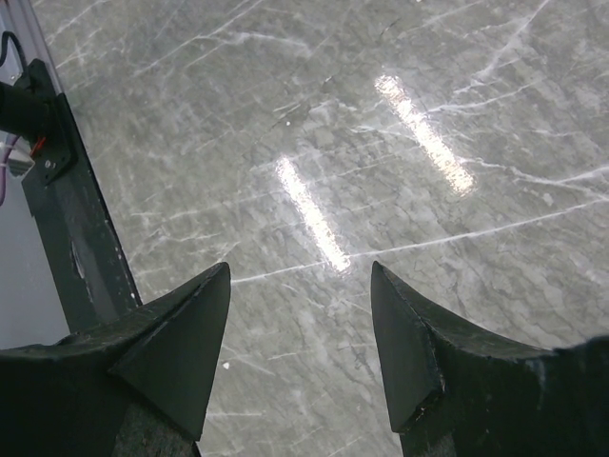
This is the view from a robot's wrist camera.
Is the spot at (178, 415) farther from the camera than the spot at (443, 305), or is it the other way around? the spot at (443, 305)
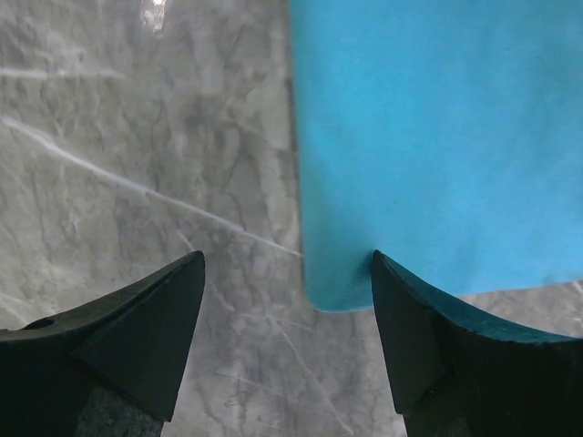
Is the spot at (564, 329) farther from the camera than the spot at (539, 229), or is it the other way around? the spot at (564, 329)
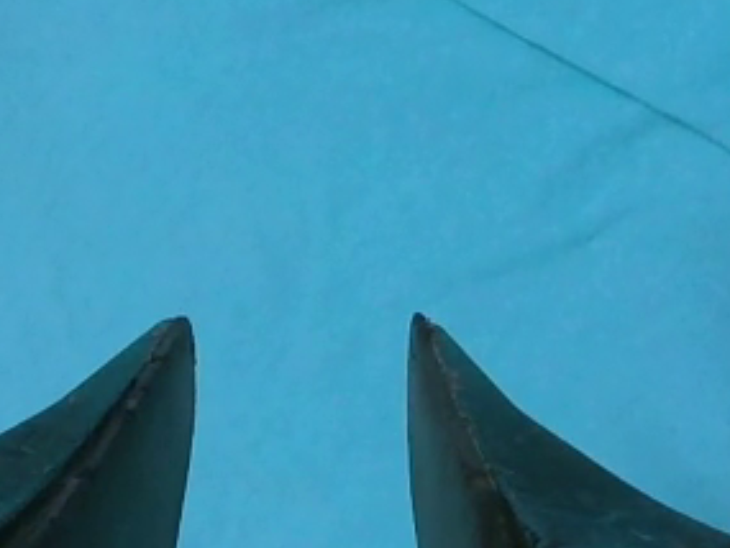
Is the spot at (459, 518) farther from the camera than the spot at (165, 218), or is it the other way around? the spot at (165, 218)
